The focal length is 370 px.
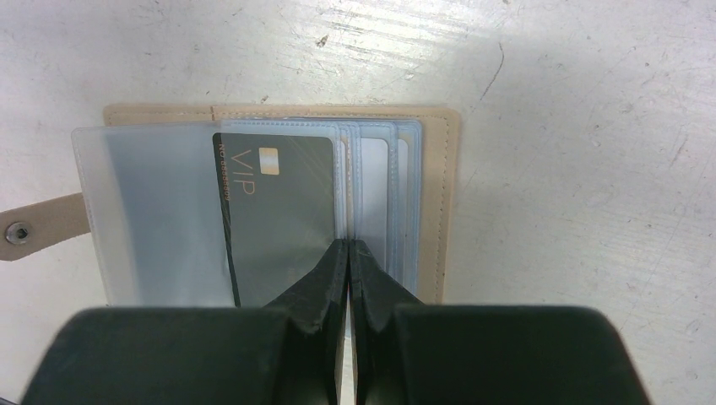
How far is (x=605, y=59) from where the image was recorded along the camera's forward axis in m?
0.122

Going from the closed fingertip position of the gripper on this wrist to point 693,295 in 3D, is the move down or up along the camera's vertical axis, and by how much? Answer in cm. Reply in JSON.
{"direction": "down", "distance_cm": 1.8}

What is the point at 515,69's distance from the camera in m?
0.129

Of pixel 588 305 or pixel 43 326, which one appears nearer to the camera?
pixel 588 305

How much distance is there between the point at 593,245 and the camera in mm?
141

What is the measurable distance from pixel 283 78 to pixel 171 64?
0.169 feet

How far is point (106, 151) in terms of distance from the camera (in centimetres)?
16.7

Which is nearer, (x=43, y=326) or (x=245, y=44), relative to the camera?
(x=245, y=44)

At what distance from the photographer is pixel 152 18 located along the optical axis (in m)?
0.152

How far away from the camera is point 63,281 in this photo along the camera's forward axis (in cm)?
21.4

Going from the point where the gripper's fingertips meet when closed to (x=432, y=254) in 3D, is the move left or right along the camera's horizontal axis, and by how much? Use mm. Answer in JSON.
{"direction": "right", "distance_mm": 36}

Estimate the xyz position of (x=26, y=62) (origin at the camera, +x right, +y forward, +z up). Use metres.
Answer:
(-0.157, 0.173, 0.067)

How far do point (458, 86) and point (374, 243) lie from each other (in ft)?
0.228

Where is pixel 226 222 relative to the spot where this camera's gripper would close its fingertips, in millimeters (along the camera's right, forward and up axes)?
(-55, 16, 9)

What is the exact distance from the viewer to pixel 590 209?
5.42 inches

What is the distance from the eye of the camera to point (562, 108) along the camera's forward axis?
0.129 m

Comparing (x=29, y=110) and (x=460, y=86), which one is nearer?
(x=460, y=86)

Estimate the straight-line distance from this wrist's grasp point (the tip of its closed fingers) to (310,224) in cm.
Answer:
1.9

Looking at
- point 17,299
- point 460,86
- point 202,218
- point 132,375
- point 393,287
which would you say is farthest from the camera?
point 17,299

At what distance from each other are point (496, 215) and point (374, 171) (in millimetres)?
52

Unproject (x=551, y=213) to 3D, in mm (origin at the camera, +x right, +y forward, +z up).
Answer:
(76, 141, -4)

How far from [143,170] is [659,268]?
0.718 feet

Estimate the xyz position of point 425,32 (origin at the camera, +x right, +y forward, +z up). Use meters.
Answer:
(0.025, 0.131, 0.061)

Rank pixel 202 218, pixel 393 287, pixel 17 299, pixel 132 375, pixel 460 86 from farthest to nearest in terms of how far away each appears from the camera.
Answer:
1. pixel 17 299
2. pixel 202 218
3. pixel 460 86
4. pixel 393 287
5. pixel 132 375

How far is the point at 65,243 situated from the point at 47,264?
24mm

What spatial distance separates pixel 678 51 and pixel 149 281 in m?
0.242

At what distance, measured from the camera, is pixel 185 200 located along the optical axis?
0.166 m
